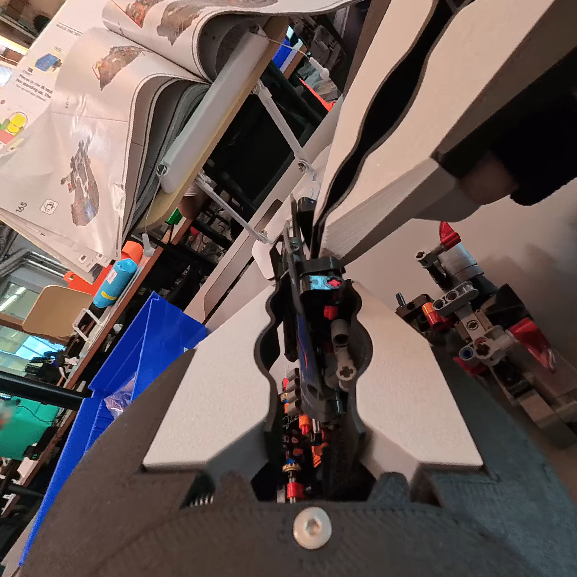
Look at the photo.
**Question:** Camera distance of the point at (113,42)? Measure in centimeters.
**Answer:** 38.7

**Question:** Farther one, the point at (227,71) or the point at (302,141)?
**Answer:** point at (302,141)

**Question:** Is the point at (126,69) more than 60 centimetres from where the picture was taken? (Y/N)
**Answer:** N

